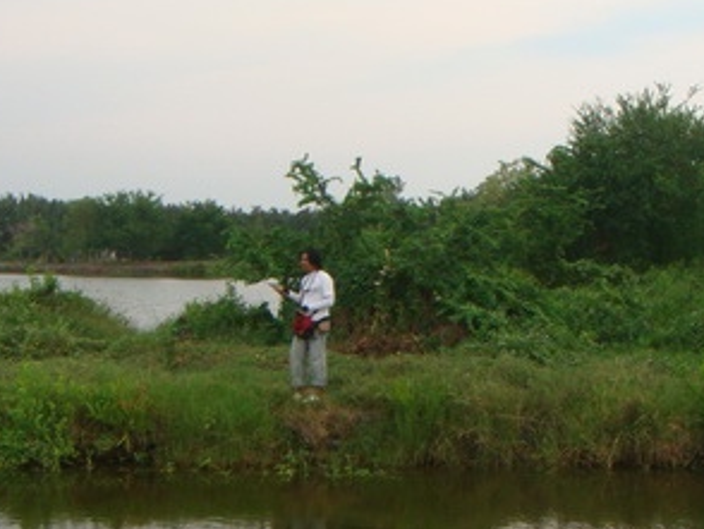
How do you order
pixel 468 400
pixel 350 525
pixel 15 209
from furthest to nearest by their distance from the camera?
pixel 15 209
pixel 468 400
pixel 350 525

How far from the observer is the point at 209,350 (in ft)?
53.1

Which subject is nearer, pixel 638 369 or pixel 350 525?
pixel 350 525

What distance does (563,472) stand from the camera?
39.5 ft

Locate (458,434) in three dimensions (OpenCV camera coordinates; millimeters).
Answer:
(1093, 1748, 12283)

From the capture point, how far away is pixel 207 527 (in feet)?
33.0

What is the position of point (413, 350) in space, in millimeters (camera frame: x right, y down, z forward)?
(836, 1177, 16415)

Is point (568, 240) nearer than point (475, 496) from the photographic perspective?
No

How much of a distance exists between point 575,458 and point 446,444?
1344 millimetres

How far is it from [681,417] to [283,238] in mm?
7453

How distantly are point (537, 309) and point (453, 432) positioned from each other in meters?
5.22

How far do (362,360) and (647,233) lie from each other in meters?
12.0

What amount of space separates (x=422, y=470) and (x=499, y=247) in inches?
255

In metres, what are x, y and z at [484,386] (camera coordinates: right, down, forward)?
(1.40, 1.29, 12.61)

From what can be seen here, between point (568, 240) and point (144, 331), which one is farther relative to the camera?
point (568, 240)

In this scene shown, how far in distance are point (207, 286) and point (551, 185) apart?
50.7ft

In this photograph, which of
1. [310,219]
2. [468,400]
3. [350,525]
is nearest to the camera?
[350,525]

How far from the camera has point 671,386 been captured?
12622 millimetres

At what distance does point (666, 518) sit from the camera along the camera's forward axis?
10.2 metres

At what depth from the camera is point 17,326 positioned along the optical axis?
1702 cm

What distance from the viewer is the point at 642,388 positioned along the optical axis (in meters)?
12.7

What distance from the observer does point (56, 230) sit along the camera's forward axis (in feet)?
181

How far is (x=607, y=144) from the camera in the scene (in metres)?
25.4
